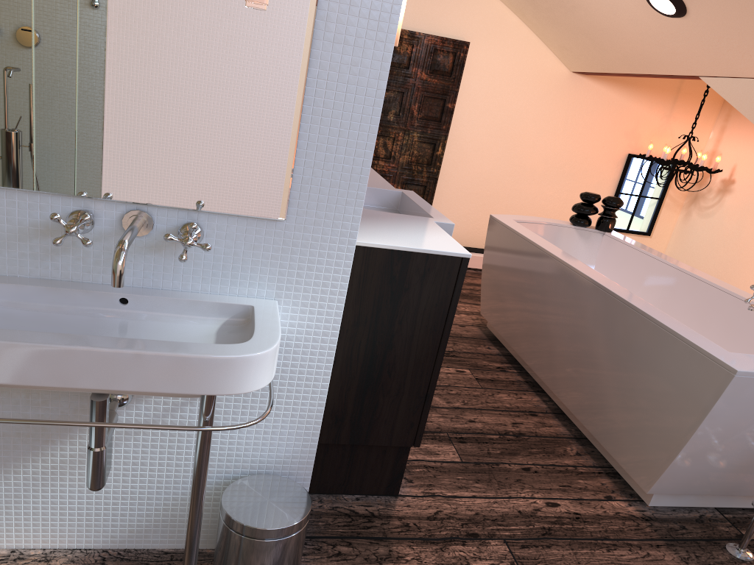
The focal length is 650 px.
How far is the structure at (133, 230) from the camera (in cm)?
127.1
